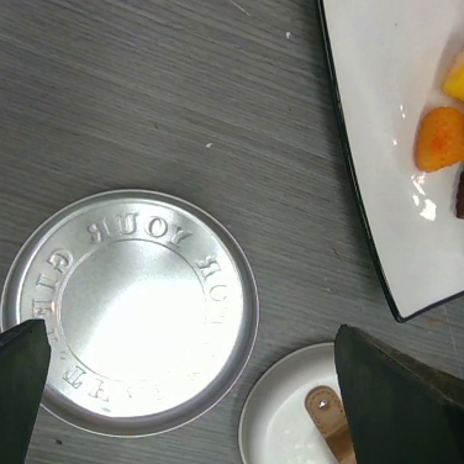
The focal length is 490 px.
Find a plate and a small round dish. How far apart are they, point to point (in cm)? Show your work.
Plate: at (396, 33), depth ≈ 25.7 cm
Small round dish: at (138, 281), depth ≈ 27.1 cm
Difference in the image plane ≈ 19.3 cm
Depth difference = 27.1 − 25.7 = 1.4 cm
Total distance = √(difference in the image plane² + depth difference²) = √(19.3² + 1.4²) = 19.4 cm
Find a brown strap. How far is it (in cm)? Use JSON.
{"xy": [322, 404], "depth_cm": 27.4}
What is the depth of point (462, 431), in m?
0.08
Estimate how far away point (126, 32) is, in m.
0.25
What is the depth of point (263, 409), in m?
0.28
